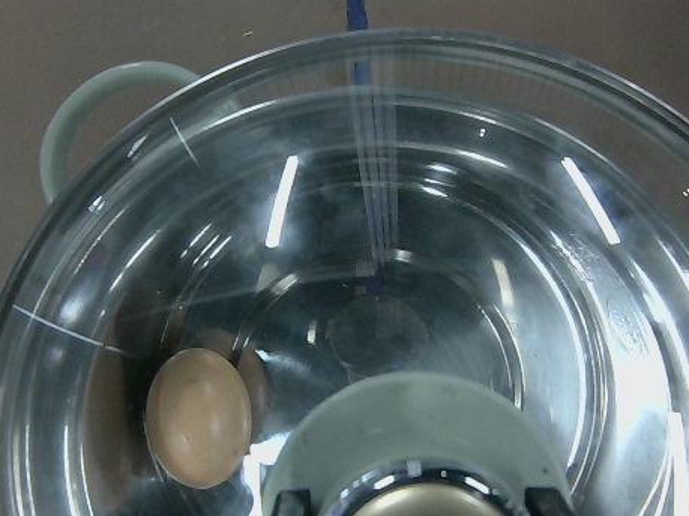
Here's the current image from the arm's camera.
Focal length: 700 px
**Question:** Need the farther of the spot at [129, 59] and the spot at [584, 432] from the camera.
**Answer:** spot at [129, 59]

**Question:** Compute the depth of the spot at [59, 278] in camera coordinates. Give it in millimeters.
**Answer:** 198

**Question:** In terms of distance to the camera, which is greater: the spot at [383, 207] or the spot at [595, 198]?
**Answer:** spot at [383, 207]

**Question:** Tell me how far into the scene the spot at [18, 390] sits, measured from the camera. Give it in millimeters.
**Answer:** 198

